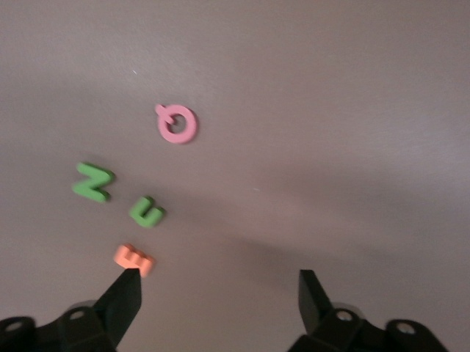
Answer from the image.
What's the approach-axis offset to the orange letter from the fingertips? I need it in mm. Just the number.
104
What's the sideways correction so the jaws line up with the orange letter? I need it in mm.
left 88
